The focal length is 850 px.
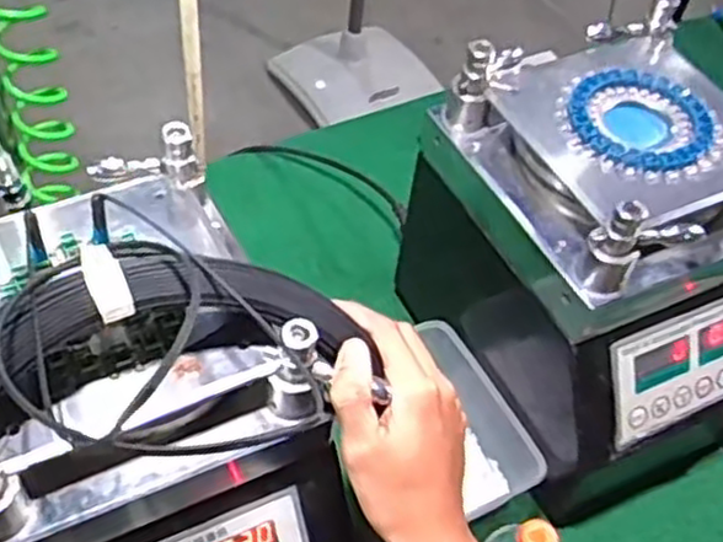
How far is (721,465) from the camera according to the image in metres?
0.770

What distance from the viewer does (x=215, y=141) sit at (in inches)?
85.14

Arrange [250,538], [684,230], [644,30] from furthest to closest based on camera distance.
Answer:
[644,30] > [684,230] > [250,538]

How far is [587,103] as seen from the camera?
643 mm

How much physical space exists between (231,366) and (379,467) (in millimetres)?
99

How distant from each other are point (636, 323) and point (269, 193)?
0.457m

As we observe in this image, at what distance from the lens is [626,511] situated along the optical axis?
28.59 inches

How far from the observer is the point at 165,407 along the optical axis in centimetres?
45.8

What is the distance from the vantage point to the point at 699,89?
689 mm

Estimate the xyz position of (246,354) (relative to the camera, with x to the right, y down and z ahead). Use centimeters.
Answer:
(-6.5, 4.8, 47.1)

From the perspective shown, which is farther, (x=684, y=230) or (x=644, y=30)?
(x=644, y=30)

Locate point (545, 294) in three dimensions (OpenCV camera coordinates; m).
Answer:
(0.131, 0.018, 0.617)

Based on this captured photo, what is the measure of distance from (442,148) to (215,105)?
1.568m

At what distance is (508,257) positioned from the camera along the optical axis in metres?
0.646

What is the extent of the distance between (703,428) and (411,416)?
0.435 metres

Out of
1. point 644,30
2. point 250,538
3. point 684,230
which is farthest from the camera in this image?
point 644,30

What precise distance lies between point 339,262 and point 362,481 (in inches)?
17.18

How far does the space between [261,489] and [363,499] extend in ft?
0.275

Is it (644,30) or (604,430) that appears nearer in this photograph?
(604,430)

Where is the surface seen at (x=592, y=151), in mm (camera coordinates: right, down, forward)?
(162, -82, 618)

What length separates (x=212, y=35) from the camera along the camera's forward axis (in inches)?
85.15

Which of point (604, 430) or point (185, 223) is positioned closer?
point (185, 223)

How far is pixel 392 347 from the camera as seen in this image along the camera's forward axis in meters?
0.484
